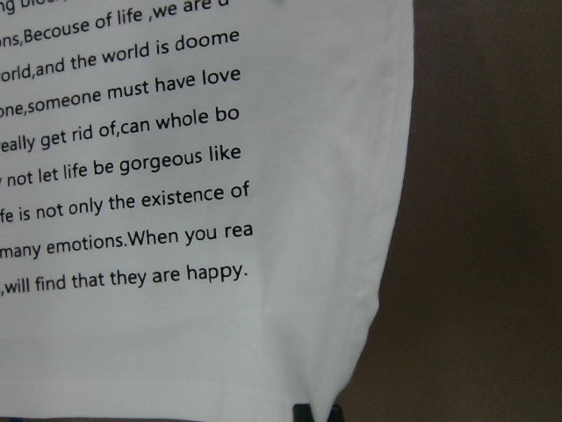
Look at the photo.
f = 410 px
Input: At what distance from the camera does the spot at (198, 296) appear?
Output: approx. 23.1 centimetres
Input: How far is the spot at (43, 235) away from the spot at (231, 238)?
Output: approx. 12.0 centimetres
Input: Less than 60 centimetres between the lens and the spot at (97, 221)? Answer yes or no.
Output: yes
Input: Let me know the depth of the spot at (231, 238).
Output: approx. 22.8 centimetres
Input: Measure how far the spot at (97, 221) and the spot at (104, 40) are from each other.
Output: approx. 11.0 centimetres
